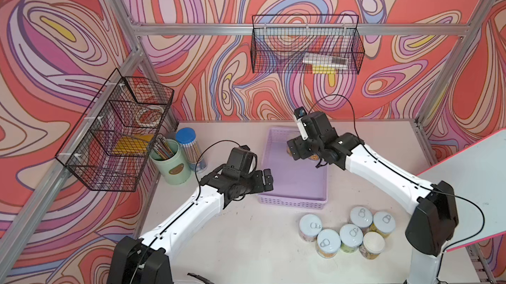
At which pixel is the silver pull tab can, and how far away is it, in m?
(362, 217), 0.872 m
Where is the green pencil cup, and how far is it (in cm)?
(166, 154), 93.8 cm
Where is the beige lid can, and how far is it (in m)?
(373, 243), 0.798 m
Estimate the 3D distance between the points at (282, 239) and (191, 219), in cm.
45.6
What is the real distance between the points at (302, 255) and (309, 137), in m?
0.418
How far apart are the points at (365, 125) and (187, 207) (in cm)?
95.7
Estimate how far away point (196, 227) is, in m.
0.507
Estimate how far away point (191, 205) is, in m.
0.521
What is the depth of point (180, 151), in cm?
93.9
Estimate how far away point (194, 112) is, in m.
1.224
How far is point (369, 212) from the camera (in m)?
0.875
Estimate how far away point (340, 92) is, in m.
1.149
